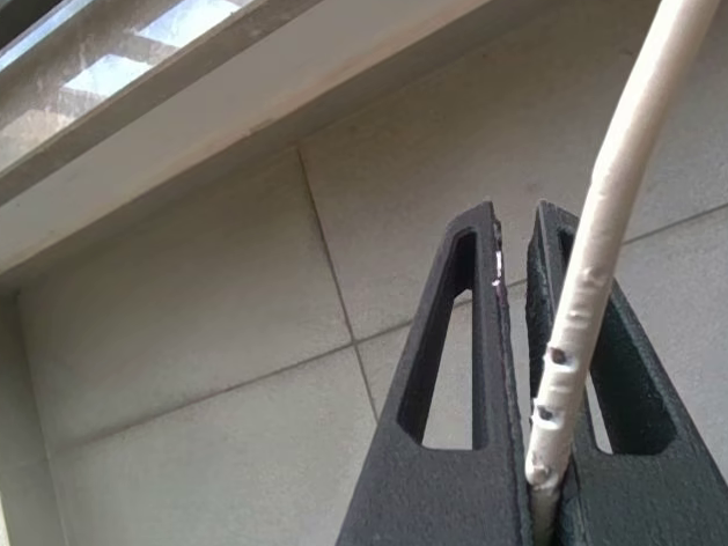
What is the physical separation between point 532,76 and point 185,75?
33.0 centimetres

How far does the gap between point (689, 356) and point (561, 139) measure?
9.47 inches

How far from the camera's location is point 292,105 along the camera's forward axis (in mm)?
806

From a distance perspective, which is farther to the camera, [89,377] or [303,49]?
[89,377]

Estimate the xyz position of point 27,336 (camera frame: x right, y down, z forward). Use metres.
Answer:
(-0.505, 0.095, 1.201)

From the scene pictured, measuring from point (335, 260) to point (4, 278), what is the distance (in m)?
0.538

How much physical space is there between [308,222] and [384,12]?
1.013 ft

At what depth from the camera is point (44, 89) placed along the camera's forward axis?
0.717 meters

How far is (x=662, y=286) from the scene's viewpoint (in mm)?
677

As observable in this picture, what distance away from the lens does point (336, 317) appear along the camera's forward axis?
0.890 meters

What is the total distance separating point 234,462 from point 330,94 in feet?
1.592

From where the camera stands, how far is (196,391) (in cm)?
101.8

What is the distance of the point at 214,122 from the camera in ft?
2.602

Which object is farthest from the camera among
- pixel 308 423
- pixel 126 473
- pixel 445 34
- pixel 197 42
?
pixel 126 473

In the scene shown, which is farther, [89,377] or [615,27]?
[89,377]

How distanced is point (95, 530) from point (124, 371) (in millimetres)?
248

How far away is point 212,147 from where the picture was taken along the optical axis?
2.836 ft

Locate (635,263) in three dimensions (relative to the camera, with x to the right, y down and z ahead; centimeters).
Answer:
(25.7, -0.9, 68.9)

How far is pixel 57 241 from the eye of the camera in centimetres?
104.4

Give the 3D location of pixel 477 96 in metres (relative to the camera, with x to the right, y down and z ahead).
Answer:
(0.118, -0.183, 0.771)

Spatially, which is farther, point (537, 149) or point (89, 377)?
point (89, 377)

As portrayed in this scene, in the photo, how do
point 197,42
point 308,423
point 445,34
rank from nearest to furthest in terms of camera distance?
point 197,42, point 445,34, point 308,423

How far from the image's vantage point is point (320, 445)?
0.911m
